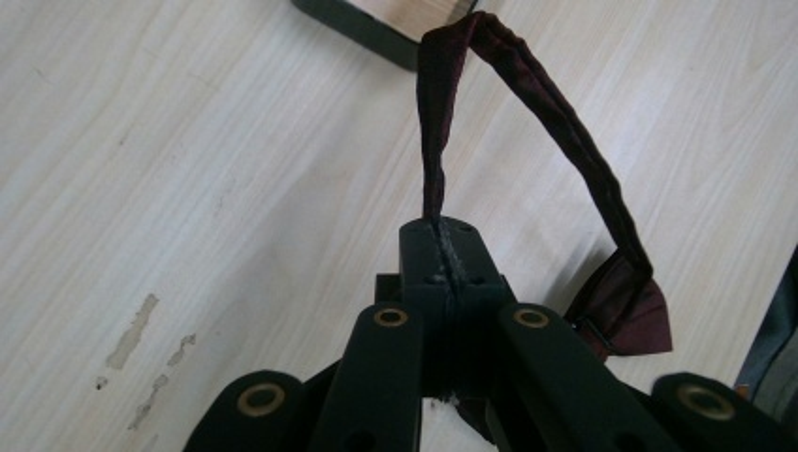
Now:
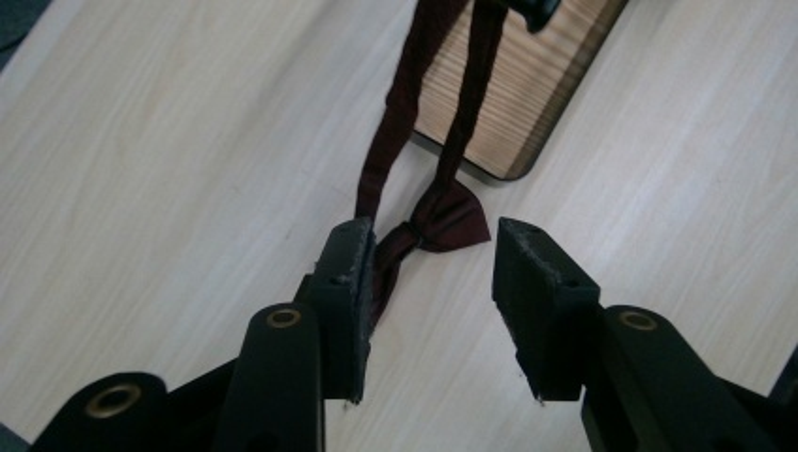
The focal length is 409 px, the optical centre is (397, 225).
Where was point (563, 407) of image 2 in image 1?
hidden
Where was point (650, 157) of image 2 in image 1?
[611, 38]
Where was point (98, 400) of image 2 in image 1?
on the gripper
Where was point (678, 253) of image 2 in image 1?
[649, 157]
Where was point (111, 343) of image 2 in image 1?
out of view
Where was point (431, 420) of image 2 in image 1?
hidden
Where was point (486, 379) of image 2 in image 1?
hidden
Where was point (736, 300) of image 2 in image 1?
[718, 214]
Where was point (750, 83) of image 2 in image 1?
out of view
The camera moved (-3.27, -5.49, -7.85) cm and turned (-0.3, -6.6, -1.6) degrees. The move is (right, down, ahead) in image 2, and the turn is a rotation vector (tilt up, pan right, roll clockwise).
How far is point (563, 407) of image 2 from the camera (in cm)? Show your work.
In image 1: hidden, so can't triangulate
Depth ≈ 27.9 cm
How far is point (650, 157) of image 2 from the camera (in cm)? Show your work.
In image 1: (611, 38)
Lens distortion: small
Corrected for the turn = (611, 38) rotated by (0.3, 6.6, 1.6) degrees = (682, 29)
Disparity in y = 29 − 157 = -128 px
Pixels from centre = 29 − 225 = -196 px
Depth = (focal length × move down − pixels from centre × move ahead) ÷ disparity = (409 × (-5.49) − (-196) × (-7.85)) ÷ (-128) = (-2245.41 − 1538.6) ÷ (-128) = -3784.01 ÷ (-128) = 29.6 cm
